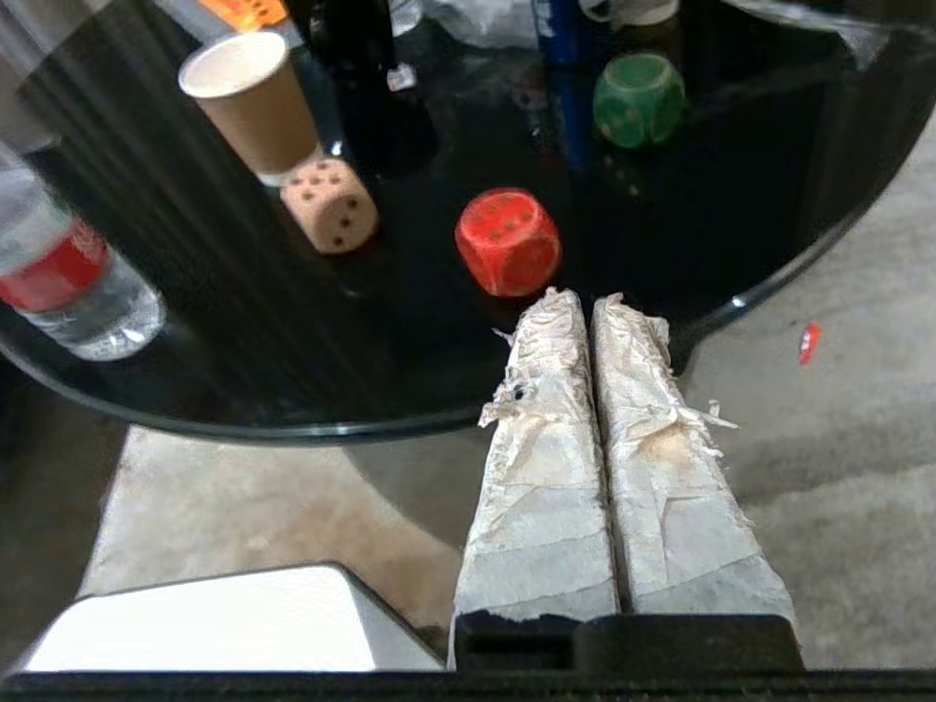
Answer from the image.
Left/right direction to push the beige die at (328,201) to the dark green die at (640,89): right.
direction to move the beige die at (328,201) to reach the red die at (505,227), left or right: right
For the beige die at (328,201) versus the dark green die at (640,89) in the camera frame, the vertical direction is down.
